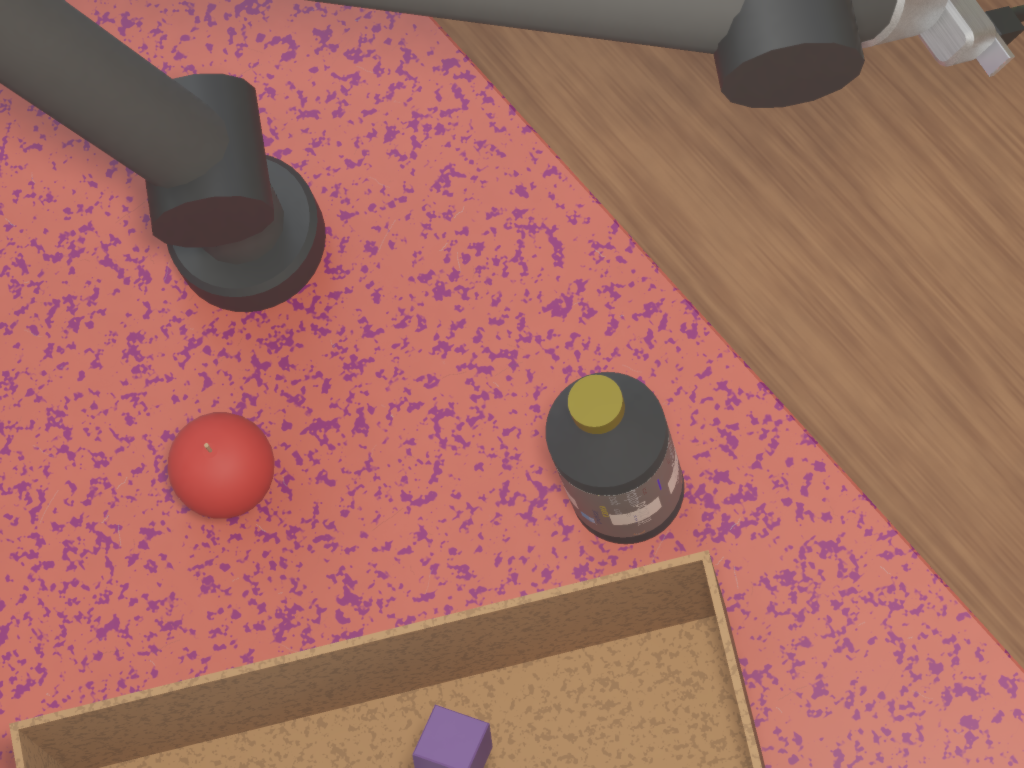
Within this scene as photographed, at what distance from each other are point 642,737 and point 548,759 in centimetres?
5.6

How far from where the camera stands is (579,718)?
197.6 cm

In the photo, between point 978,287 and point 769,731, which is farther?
point 978,287

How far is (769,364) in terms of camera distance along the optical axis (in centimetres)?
275.1

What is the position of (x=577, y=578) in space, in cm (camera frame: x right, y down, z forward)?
(3.8, 11.4, 200.7)

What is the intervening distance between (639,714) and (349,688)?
168mm

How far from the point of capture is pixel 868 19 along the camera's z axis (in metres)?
1.72

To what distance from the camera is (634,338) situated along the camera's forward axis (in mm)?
2050

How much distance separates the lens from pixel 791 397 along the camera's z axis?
2740 mm

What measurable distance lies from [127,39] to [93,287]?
0.17 meters

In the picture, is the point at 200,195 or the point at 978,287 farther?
the point at 978,287

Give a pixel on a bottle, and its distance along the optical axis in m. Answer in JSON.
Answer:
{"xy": [615, 457], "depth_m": 1.889}

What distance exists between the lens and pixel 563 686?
6.509 ft

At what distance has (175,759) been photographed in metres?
2.00

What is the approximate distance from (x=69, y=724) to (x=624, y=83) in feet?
3.58

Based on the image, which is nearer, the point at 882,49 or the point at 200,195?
the point at 200,195

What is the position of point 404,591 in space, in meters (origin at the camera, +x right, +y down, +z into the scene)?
(-0.063, 0.122, 2.019)

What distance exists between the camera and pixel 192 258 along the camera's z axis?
2.07 meters
